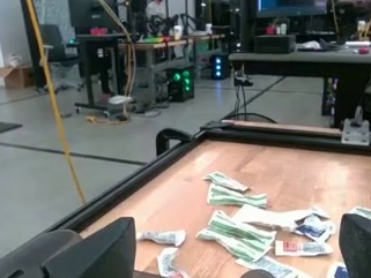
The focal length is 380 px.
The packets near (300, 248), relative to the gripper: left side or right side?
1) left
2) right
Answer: 2
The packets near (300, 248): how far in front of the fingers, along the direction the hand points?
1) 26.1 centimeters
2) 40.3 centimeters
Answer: 1
